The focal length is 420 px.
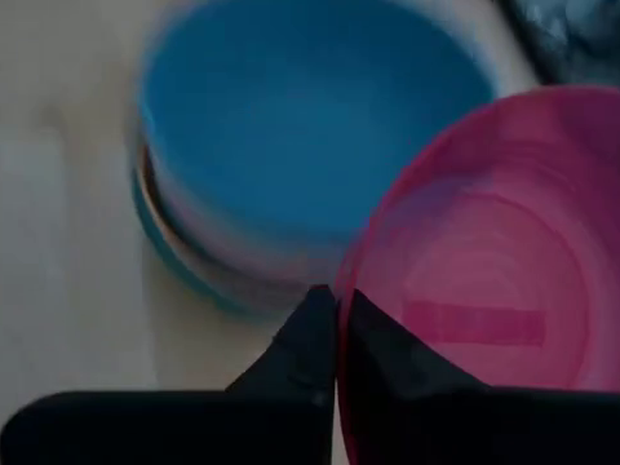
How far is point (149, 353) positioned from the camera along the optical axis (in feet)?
0.80

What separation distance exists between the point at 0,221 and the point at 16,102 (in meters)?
0.09

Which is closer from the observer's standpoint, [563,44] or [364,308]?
[364,308]

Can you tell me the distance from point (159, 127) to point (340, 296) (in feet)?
0.35

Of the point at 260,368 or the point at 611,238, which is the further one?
the point at 611,238

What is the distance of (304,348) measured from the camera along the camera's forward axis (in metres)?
0.07

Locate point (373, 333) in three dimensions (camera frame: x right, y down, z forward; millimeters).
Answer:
(11, 18, 77)

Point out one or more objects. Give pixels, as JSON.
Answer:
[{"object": "blue bowl uppermost", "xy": [300, 129]}]

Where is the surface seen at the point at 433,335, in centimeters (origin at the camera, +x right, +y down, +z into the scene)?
(3.7, 3.1, 12.9)

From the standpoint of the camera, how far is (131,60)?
0.32 m

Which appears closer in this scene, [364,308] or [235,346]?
[364,308]

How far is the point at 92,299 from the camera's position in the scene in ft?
0.80

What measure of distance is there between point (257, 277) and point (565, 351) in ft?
0.39

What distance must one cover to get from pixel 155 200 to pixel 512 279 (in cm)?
15.0

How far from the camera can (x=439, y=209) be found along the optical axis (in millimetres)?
132

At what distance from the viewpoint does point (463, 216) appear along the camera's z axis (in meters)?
0.13

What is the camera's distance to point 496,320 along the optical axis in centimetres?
13.5

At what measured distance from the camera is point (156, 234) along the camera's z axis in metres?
0.20
